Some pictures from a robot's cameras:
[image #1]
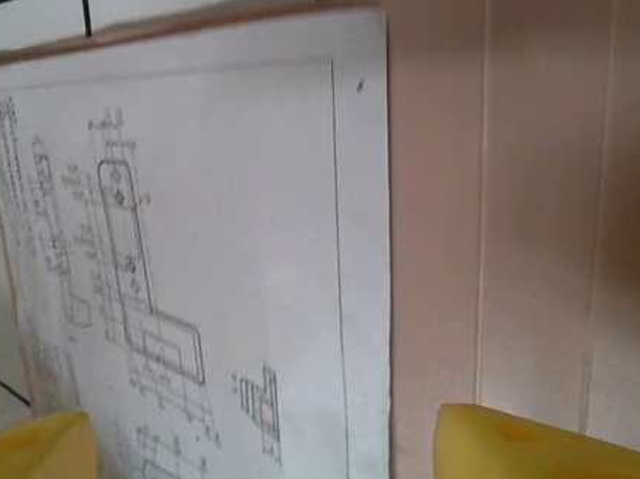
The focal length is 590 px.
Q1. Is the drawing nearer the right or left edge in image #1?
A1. left

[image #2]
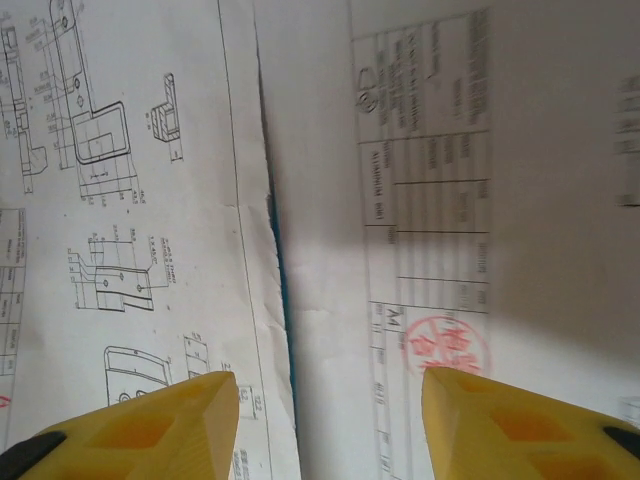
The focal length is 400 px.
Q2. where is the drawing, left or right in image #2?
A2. left

